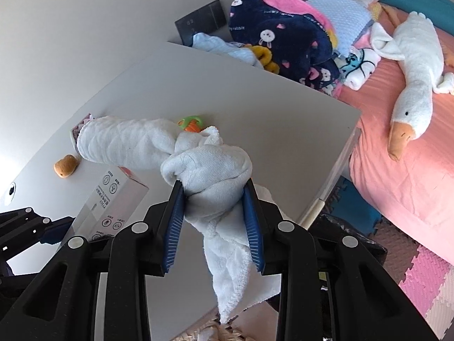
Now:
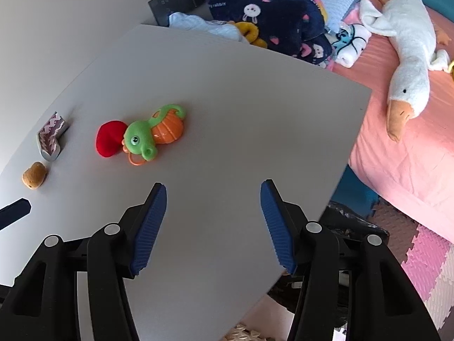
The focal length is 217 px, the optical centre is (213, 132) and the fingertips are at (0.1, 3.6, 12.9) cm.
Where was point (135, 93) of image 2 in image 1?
[161, 104]
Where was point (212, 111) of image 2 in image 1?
[226, 124]
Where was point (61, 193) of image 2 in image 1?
[91, 183]
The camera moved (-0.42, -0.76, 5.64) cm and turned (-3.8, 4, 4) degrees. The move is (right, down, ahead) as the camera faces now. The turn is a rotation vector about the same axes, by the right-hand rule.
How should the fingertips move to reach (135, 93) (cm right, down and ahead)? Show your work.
Match in image 1: (161, 104)
Lens distortion: small
With the camera's turn undone = (161, 104) rotated by (3.8, -4, -4) degrees = (142, 93)
Disparity in x = 142 - 135 = 7 px, too small to triangulate
Depth ≈ 29.8 cm
Right of the camera ≈ -11.3 cm
Down from the camera ≈ -5.7 cm
From the fingertips = (right, down, depth) - fingertips = (-11.3, -5.7, 29.8) - (0.1, 3.6, 12.9) = (-11.4, -9.3, 16.9) cm
Between the fingers? no
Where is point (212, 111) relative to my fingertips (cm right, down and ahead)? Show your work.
Match in image 1: (226, 124)
Lens distortion: small
With the camera's turn undone = (226, 124) rotated by (3.8, -4, -4) degrees = (210, 109)
Disparity in x = 210 - 212 = -2 px, too small to triangulate
Depth ≈ 24.3 cm
Right of the camera = (x - centre x) × depth / focal length = (212 - 213) × 24.3 / 217 = -0.1 cm
Down from the camera = (y - centre y) × depth / focal length = (111 - 132) × 24.3 / 217 = -2.4 cm
From the fingertips = (right, down, depth) - fingertips = (-0.1, -2.4, 24.3) - (0.1, 3.6, 12.9) = (-0.2, -6.0, 11.4) cm
Between the fingers? no
